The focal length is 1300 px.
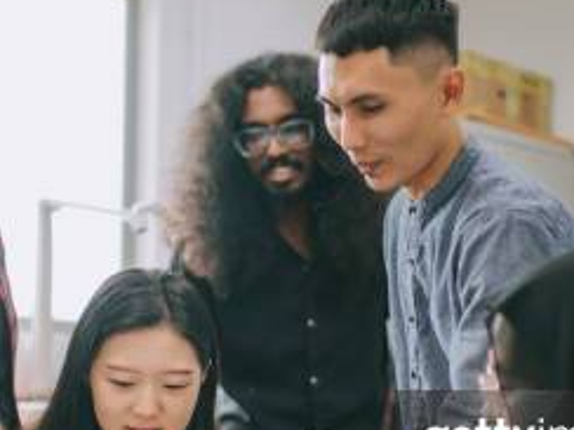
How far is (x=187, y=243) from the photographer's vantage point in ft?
5.45

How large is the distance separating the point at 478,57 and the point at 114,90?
1.00 metres

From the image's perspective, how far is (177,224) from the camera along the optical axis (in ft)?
5.52

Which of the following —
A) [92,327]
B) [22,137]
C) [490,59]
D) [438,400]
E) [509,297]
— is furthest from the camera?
[490,59]

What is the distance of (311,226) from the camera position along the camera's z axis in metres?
1.63

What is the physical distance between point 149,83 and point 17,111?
1.95ft

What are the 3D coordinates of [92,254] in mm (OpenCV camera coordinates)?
(-437, 90, 2931)

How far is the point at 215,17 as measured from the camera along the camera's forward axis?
334 cm

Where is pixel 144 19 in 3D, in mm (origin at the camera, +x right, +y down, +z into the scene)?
(-349, -476, 3223)

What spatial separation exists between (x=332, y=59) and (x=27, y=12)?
5.77 feet

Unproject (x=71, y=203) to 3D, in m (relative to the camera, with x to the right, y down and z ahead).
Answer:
(-0.44, -0.02, 2.67)

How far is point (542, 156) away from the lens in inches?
140

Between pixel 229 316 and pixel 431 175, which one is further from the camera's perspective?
pixel 229 316

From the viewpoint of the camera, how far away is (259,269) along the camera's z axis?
1.63 metres

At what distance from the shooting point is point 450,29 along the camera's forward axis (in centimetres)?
134

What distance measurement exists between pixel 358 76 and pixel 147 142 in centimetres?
195

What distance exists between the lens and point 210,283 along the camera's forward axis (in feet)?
5.37

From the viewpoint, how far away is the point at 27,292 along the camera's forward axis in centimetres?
269

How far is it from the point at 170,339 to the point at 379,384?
27cm

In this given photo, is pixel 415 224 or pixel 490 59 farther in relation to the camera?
pixel 490 59

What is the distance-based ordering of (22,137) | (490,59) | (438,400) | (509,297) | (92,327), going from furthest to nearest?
(490,59) → (22,137) → (92,327) → (438,400) → (509,297)

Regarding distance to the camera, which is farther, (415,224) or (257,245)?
(257,245)

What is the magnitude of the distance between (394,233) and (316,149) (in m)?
0.27
